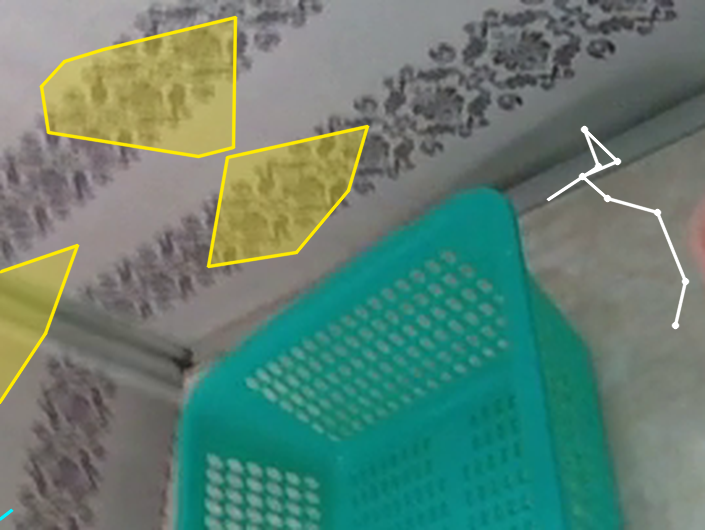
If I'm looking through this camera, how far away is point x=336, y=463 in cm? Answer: 66.3
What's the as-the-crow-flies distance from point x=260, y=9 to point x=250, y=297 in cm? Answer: 31.7
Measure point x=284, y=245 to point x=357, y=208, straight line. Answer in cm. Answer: 7.2
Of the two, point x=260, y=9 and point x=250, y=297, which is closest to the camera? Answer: point x=260, y=9
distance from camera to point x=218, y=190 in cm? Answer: 71.8
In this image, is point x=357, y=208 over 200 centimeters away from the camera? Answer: No.
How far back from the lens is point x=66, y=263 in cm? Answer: 81.0
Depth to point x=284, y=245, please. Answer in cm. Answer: 77.2
